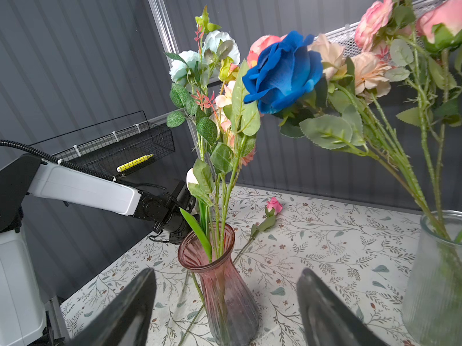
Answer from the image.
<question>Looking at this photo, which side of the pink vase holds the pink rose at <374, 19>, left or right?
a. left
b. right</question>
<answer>b</answer>
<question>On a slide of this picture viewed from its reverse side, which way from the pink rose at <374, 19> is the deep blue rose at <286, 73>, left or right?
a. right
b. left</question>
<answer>a</answer>
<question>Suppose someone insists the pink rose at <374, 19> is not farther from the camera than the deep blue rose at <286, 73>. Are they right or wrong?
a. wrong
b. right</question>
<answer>a</answer>
